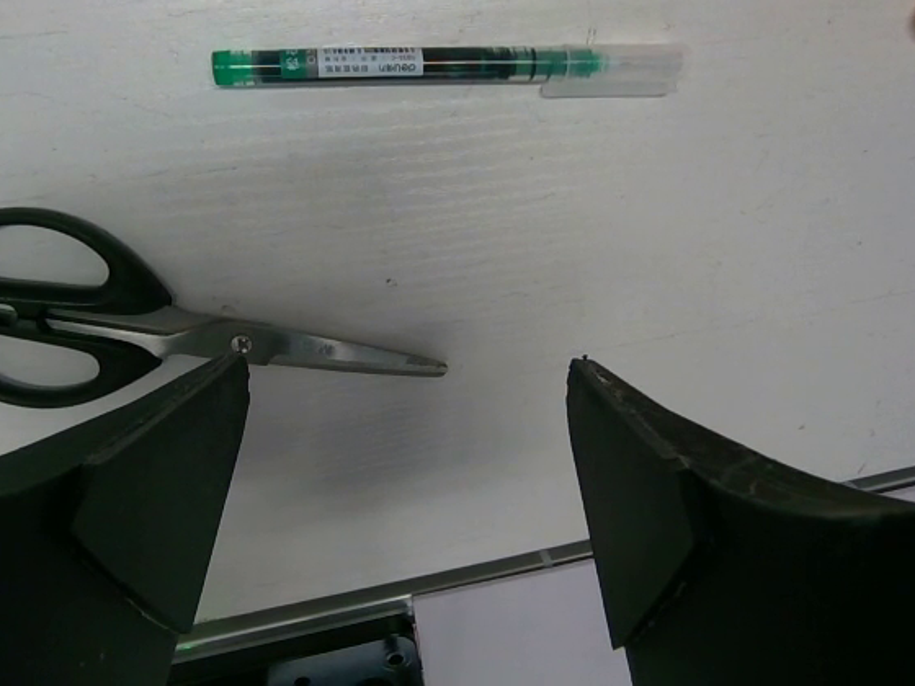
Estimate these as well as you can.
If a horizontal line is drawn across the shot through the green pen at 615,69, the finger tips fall below it.
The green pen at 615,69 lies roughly 11.6 cm from the fingertips.
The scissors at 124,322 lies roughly 10.2 cm from the fingertips.
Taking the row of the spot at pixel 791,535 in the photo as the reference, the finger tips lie above it.
